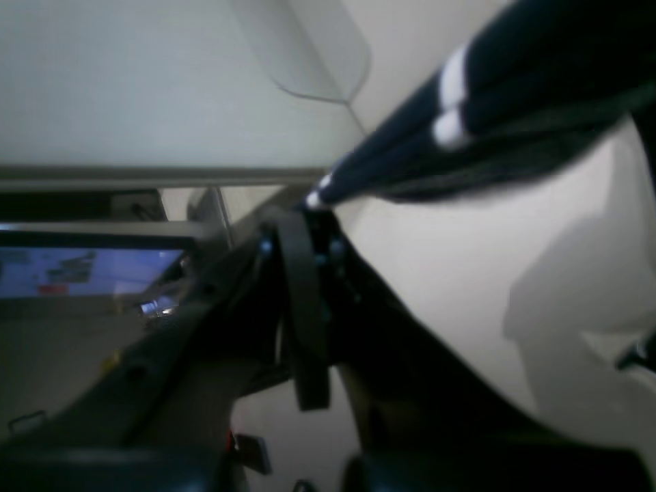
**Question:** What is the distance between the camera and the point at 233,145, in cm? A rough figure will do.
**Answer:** About 32 centimeters from the camera.

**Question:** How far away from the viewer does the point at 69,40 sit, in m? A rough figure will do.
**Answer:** Roughly 0.29 meters.

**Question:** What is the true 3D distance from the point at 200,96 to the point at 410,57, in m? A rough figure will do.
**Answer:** The distance is about 0.21 meters.

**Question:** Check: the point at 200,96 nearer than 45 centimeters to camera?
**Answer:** yep

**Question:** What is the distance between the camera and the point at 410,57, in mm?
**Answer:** Maybe 379 millimeters.

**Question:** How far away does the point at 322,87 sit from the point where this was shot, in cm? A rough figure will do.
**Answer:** Roughly 42 centimeters.

